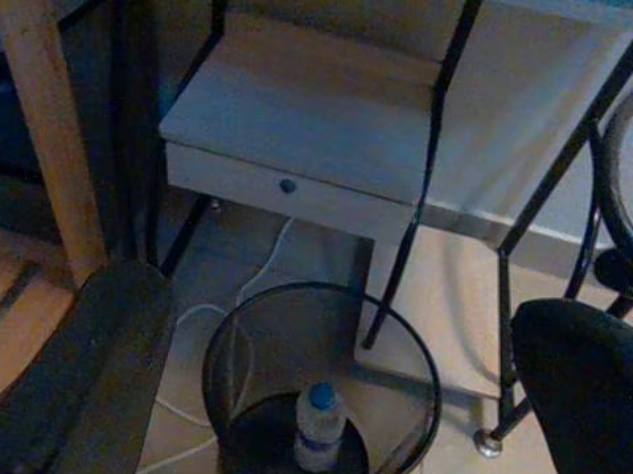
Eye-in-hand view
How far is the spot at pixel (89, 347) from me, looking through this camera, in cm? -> Somewhere near 6.7 centimetres.
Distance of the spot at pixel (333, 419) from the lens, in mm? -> Depth: 657 millimetres.
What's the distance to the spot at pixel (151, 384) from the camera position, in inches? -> The spot at pixel (151, 384) sits about 3.3 inches away.
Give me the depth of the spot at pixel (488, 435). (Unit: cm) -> 80.9 centimetres.
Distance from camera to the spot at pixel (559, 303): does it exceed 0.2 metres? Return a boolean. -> False
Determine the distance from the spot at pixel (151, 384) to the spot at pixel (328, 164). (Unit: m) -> The distance is about 0.576 metres.
